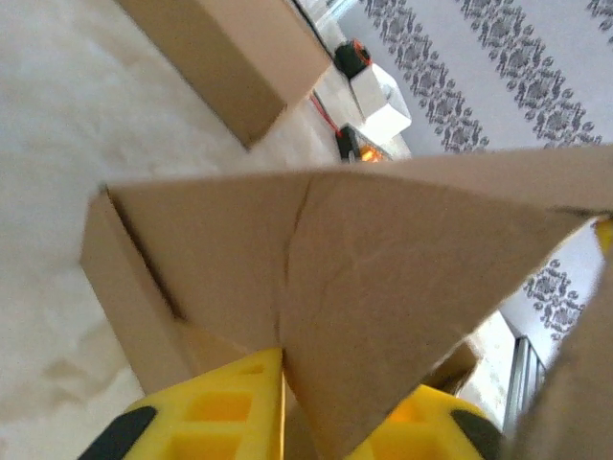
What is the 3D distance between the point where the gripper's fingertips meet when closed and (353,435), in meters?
0.038

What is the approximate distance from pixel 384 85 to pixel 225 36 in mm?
376

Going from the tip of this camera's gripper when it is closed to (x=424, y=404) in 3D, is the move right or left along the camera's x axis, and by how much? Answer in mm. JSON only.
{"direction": "right", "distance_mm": 21}

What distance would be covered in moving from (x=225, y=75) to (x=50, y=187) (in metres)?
0.148

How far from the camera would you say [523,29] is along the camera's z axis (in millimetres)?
593

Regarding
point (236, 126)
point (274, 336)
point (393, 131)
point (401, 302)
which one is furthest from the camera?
point (393, 131)

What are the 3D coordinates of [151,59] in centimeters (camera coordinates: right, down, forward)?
(-10.5, -12.3, 26.6)

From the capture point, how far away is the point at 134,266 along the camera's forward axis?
0.136m

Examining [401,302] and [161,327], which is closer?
[401,302]

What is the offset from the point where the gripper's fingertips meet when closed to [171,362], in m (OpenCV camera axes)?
(-0.049, 0.014, 0.046)

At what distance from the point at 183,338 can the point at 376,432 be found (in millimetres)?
92

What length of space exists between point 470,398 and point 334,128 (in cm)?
33.1

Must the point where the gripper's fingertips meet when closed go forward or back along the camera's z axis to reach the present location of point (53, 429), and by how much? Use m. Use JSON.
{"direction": "forward", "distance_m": 0.043}

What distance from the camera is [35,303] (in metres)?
0.151

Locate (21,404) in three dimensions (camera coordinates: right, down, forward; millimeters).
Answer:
(-100, 62, 134)

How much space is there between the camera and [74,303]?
16.1cm

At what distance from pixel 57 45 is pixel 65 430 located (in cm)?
20.2

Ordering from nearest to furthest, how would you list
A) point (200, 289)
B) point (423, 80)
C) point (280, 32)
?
point (200, 289)
point (280, 32)
point (423, 80)

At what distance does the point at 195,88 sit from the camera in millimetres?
285

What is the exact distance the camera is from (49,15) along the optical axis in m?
0.217

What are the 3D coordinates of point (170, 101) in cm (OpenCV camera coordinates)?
(-9.1, -9.2, 26.1)

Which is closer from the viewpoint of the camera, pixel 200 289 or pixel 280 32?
pixel 200 289

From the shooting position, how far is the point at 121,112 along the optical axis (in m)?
0.225

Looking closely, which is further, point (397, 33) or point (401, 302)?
point (397, 33)

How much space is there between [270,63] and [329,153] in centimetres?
14.6

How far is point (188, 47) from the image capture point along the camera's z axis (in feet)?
0.879

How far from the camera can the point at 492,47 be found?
24.41 inches
